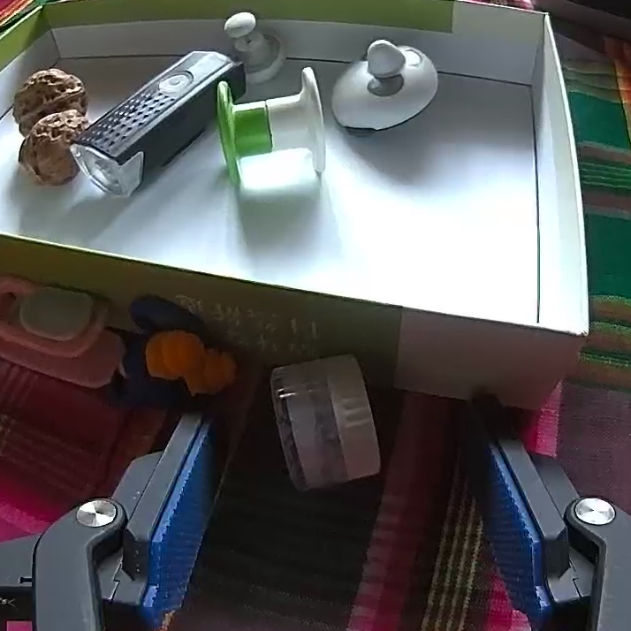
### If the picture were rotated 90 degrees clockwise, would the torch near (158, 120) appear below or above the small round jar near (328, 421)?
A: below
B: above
B

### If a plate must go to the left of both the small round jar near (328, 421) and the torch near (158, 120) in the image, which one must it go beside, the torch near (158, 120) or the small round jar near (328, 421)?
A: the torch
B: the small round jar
A

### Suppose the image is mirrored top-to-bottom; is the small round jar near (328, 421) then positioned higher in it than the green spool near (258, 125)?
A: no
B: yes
B

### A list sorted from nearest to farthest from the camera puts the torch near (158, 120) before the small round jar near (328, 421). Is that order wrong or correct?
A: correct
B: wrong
B

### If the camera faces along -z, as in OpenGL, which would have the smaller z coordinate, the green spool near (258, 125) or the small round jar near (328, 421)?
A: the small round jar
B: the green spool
B

